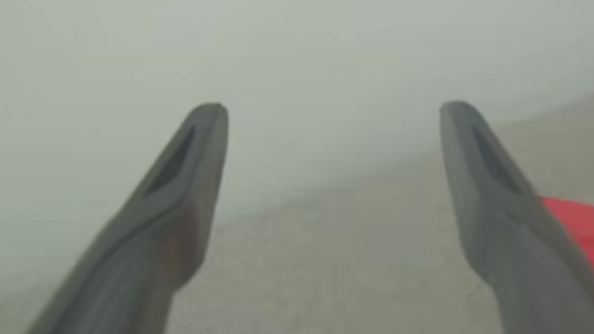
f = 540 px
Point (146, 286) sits 0.077 meters from the camera.
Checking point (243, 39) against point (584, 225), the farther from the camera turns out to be point (243, 39).
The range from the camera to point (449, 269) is 0.332 meters.
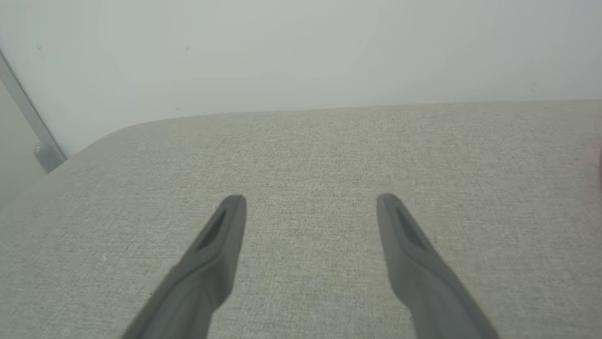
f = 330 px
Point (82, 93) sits 0.692 meters from the camera.
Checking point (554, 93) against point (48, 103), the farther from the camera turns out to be point (48, 103).
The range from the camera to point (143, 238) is 0.245 meters.
